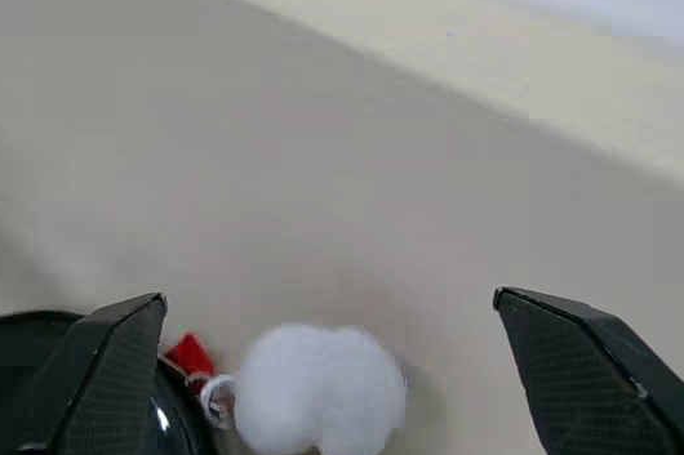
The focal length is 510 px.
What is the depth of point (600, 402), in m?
0.072
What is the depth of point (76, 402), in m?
0.064
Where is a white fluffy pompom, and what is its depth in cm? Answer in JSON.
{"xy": [320, 388], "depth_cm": 18.7}
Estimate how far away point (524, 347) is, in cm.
9.5
